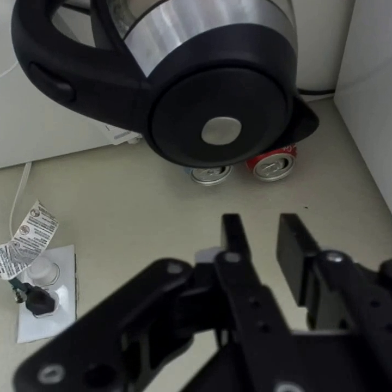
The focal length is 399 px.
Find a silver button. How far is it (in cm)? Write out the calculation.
Position in the image: (221, 131)
Edges: (201, 131), (240, 131)
Size in the image = 240 − 201 = 39 px
Actual size ≈ 2.6 cm
Depth = focal length × actual size / size in the image = 399 × 2.6 / 39 = 26.6 cm
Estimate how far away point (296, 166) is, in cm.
51.8
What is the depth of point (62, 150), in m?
0.575
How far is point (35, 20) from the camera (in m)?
0.262
